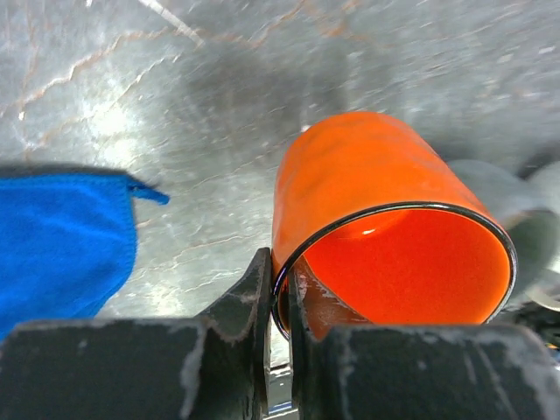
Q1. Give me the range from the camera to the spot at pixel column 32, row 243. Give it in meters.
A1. 0.207

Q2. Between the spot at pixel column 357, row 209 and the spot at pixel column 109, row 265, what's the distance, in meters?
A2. 0.190

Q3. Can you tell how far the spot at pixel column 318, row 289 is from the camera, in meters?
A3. 0.098

